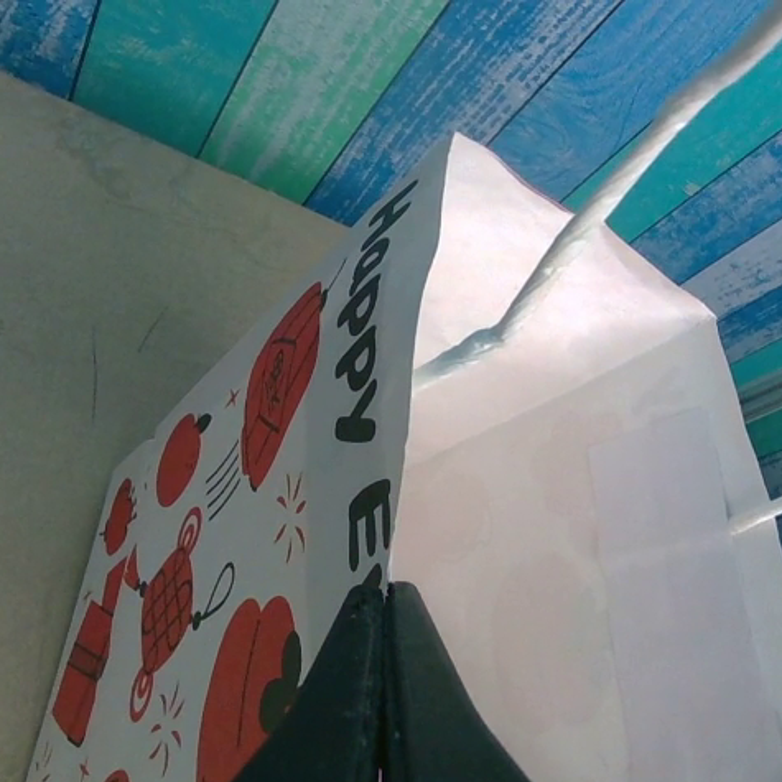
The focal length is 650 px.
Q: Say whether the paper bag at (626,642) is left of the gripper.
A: No.
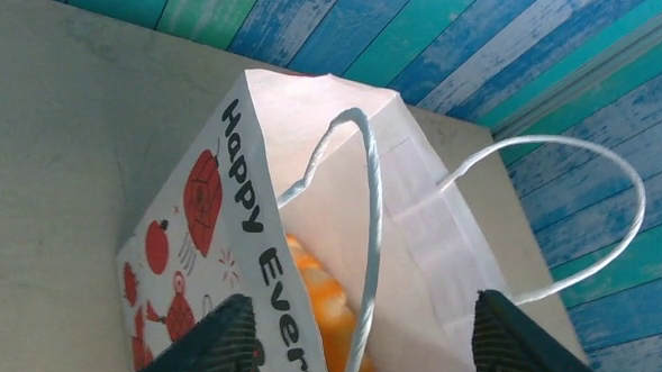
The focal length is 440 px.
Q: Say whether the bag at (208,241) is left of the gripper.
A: Yes.
